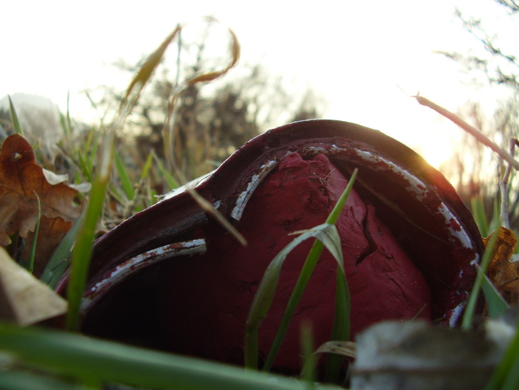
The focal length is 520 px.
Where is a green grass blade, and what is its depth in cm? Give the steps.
Pixel: (308, 272)
Edges: (269, 369), (356, 169)
Apparent span = √((356 - 269)² + (369 - 169)²) = 218 px
True span ≈ 4.4 cm
Depth = focal length × true span / apparent span = 520 × 4.4 / 218 = 10.5 cm
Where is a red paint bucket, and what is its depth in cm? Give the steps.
Pixel: (268, 204)
Edges: (87, 288), (464, 207)
Apparent span = √((464 - 87)² + (288 - 207)²) = 386 px
True span ≈ 10.3 cm
Depth = focal length × true span / apparent span = 520 × 10.3 / 386 = 13.9 cm
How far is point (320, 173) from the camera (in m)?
0.137
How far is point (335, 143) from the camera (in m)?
0.138
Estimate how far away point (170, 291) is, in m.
0.146
